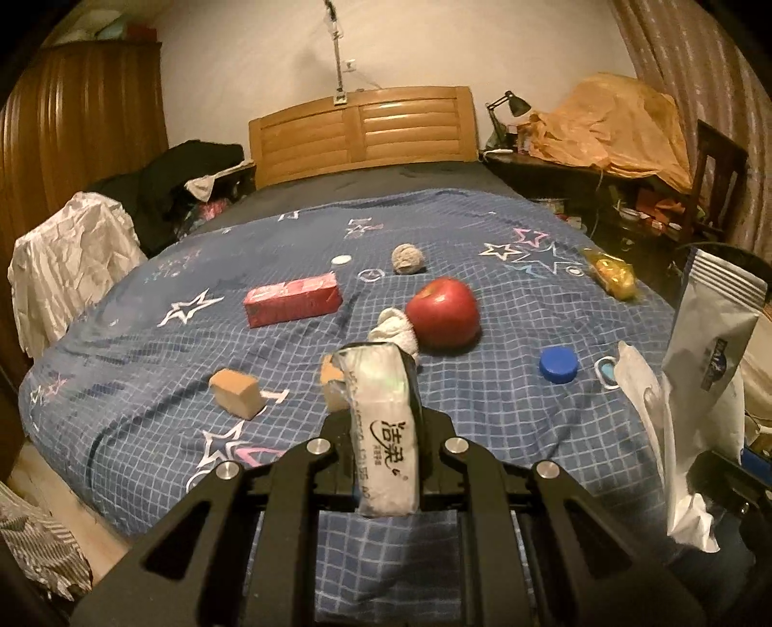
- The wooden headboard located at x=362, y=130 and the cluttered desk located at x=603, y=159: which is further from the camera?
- I'd go with the wooden headboard.
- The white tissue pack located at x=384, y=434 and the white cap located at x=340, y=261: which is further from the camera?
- I'd go with the white cap.
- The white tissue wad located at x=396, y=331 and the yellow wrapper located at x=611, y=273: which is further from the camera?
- I'd go with the yellow wrapper.
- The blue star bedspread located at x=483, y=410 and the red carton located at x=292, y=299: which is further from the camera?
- I'd go with the red carton.
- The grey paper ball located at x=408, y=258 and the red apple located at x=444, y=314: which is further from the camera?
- I'd go with the grey paper ball.
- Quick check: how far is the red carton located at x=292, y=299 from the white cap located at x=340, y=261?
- It's about 19 cm.
